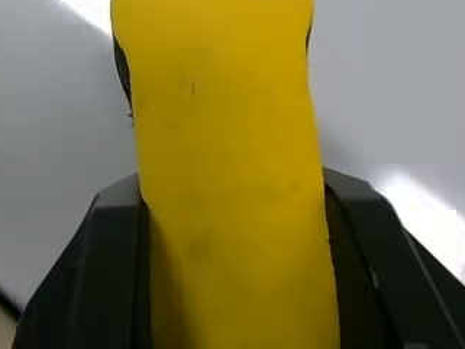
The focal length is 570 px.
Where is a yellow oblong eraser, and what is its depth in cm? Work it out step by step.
Location: (215, 45)
Opposite edges: (139, 179), (321, 165)
Size in pixels = sqrt((321 - 139)^2 + (179 - 165)^2) = 183 px
Actual size ≈ 2.7 cm
Distance from the camera = focal length * actual size / size in pixels = 570 * 2.7 / 183 = 8.4 cm
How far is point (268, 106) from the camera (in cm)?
8.9
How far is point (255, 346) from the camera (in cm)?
7.8
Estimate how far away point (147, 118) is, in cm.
8.9
